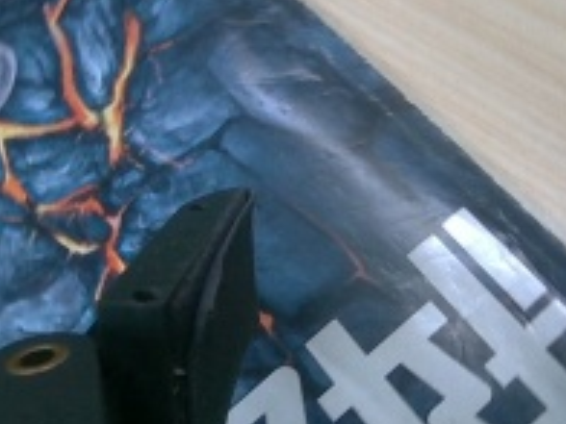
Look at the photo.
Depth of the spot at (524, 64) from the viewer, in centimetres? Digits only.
13.2
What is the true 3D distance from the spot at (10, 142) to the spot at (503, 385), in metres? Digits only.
0.119
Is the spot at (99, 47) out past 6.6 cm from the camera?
yep
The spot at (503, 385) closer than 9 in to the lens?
yep
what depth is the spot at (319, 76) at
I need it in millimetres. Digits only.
132
